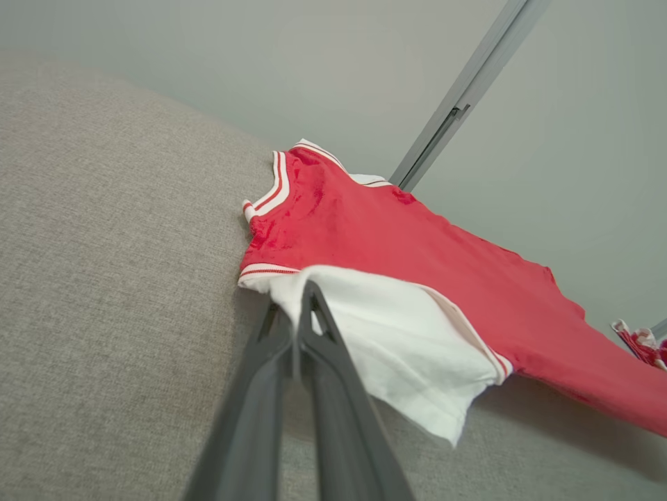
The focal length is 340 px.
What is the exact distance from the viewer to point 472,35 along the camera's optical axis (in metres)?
0.653

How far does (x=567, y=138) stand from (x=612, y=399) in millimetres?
699

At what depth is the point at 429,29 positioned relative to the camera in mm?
642

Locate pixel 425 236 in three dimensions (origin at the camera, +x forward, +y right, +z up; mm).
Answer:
(377, 97, 14)

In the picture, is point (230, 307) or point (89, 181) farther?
point (89, 181)

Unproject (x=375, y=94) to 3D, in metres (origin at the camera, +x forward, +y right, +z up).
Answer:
(0.700, 0.082, 0.308)

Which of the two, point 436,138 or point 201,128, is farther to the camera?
point 436,138

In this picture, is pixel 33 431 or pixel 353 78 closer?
pixel 33 431

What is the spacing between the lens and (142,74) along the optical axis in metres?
0.638

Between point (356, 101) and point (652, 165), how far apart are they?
69.5 cm

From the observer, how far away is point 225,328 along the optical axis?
18.0 centimetres

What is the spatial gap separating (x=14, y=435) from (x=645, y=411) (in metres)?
0.378

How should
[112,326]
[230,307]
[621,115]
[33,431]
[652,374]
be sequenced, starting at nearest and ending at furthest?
[33,431]
[112,326]
[230,307]
[652,374]
[621,115]

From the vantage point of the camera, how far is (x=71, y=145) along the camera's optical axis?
0.234m

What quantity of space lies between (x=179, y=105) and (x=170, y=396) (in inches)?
14.22

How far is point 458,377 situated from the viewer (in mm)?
157

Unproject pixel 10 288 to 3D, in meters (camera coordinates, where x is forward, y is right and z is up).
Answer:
(0.142, -0.150, -0.017)

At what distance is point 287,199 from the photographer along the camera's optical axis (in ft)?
0.996

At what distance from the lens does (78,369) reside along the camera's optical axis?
133mm

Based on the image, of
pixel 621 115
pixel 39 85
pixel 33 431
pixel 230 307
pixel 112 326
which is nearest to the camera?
pixel 33 431

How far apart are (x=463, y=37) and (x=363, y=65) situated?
18.5 centimetres

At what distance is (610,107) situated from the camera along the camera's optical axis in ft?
2.431

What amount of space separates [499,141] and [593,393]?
65.0 centimetres
